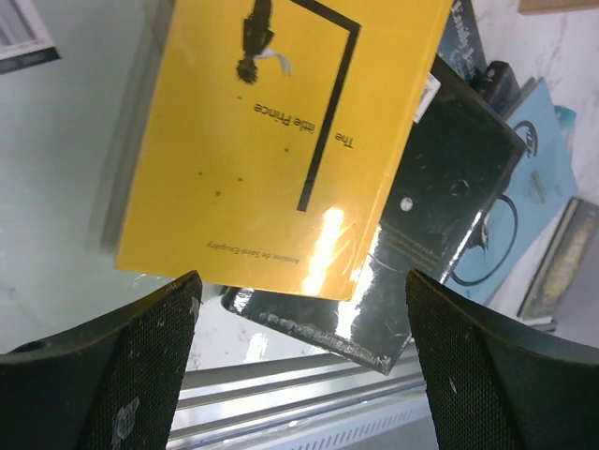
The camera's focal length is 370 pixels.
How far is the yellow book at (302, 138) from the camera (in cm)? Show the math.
True span ≈ 14.7 cm
Opposite edges: (154, 103), (399, 161)
Span in pixels = sqrt((399 - 154)^2 + (161 - 103)^2) = 252 px
Depth = focal length * true span / span in pixels = 370 * 14.7 / 252 = 21.6 cm
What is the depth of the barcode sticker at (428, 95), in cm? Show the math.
True span ≈ 3.0 cm
Opposite edges: (420, 120), (435, 78)
Span in pixels = sqrt((435 - 420)^2 + (120 - 78)^2) = 45 px
Depth = focal length * true span / span in pixels = 370 * 3.0 / 45 = 24.7 cm
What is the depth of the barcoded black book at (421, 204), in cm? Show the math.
True span ≈ 22.1 cm
Opposite edges: (300, 339), (499, 118)
Span in pixels = sqrt((499 - 300)^2 + (339 - 118)^2) = 297 px
Depth = focal length * true span / span in pixels = 370 * 22.1 / 297 = 27.5 cm
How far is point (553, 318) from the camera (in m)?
0.764
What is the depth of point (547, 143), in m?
0.334
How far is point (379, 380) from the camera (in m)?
0.444
